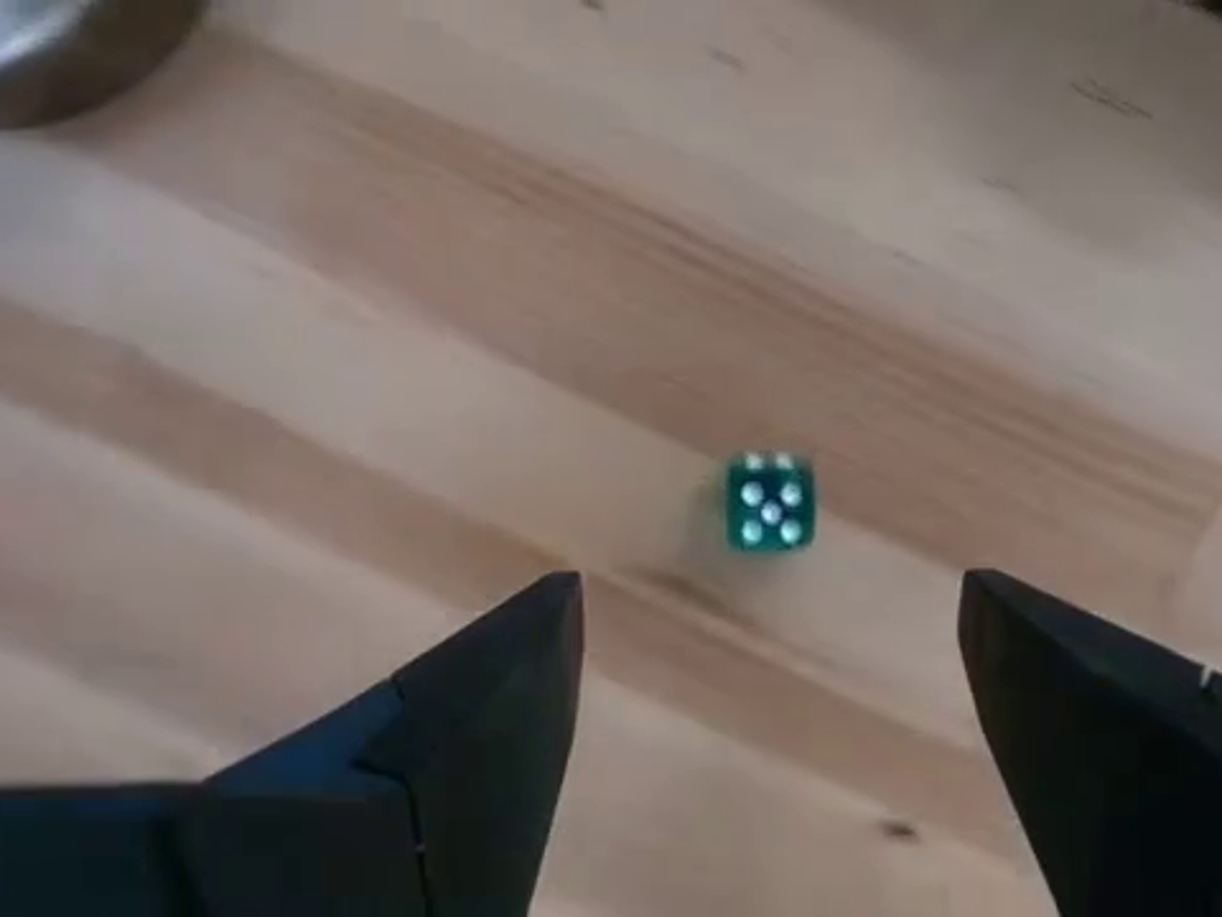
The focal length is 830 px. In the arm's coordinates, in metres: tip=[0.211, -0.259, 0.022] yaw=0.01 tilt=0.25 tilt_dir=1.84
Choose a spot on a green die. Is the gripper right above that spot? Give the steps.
Green die: at (767, 505)
Spot straight below the gripper: (780, 540)
Gap right in the image ≈ -0.003 m
Gap up in the image ≈ 0.006 m
Image right, in the arm's axes = (cos(yaw), sin(yaw)) = (cos(0.01), sin(0.01)) = (1.000, 0.010)
Image up, in the arm's axes = (-sin(yaw), cos(yaw)) = (-0.010, 1.000)
Move = gap right · image right + gap up · image up = -0.003 · (1.000, 0.010) + 0.006 · (-0.010, 1.000) = (-0.003, 0.006) m
Target = tip + move = (0.211, -0.259) + (-0.003, 0.006) = (0.208, -0.253) m
Distance to move = √((-0.003)² + 0.006²) = 0.007 m
Lined up (within 0.02 m)? 0.007 < 0.02, so yes
